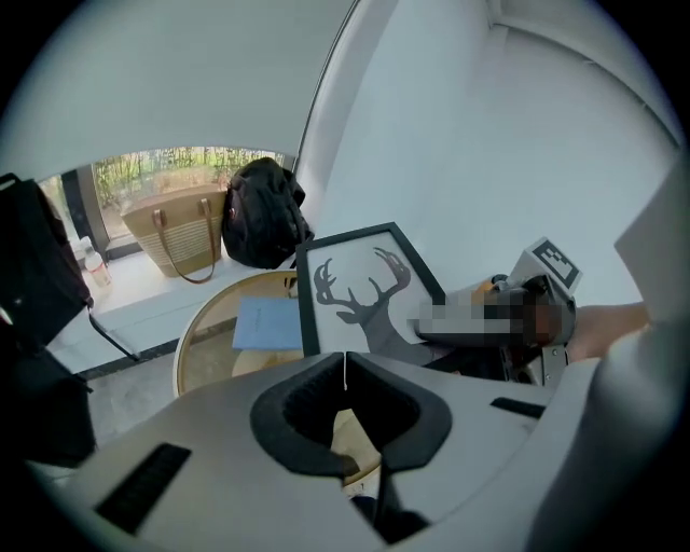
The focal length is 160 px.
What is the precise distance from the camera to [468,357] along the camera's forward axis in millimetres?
115

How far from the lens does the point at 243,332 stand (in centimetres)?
34.4

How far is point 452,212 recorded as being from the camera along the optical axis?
1.169m

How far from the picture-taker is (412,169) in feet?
2.869

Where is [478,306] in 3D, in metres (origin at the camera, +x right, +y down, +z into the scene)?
(0.114, 0.028, 0.113)

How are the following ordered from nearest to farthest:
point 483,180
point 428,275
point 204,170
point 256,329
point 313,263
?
1. point 428,275
2. point 313,263
3. point 256,329
4. point 204,170
5. point 483,180

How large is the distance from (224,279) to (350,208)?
0.637 metres

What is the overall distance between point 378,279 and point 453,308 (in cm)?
8.0

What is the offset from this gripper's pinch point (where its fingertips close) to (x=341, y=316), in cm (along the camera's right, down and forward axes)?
(-1.0, -1.2, 4.6)

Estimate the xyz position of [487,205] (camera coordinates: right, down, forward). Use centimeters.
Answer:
(112.2, -53.3, 96.7)

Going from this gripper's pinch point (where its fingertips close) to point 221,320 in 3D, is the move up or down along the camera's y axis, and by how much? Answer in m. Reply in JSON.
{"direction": "down", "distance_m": 0.079}

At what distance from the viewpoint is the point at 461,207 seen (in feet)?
3.621

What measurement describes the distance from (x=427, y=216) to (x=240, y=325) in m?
1.521

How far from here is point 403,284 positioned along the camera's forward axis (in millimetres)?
170

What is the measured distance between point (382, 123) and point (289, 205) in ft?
1.764

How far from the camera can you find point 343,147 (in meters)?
0.520

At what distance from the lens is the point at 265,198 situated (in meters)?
0.405

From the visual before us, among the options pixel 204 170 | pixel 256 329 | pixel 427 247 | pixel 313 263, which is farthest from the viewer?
pixel 427 247

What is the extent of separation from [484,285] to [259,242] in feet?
5.189

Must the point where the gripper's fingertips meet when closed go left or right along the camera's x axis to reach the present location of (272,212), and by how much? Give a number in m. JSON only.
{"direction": "left", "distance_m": 0.202}

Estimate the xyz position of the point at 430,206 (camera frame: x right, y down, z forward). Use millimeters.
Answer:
(762, -588, 1264)

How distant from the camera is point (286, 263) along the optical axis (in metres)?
0.718

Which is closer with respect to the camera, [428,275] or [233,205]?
[428,275]

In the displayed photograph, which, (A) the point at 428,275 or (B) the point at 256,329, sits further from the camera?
(B) the point at 256,329

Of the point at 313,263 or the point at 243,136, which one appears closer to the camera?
the point at 313,263

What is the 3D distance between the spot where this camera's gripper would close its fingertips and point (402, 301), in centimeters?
7.6

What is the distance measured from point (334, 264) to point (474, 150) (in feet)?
5.110
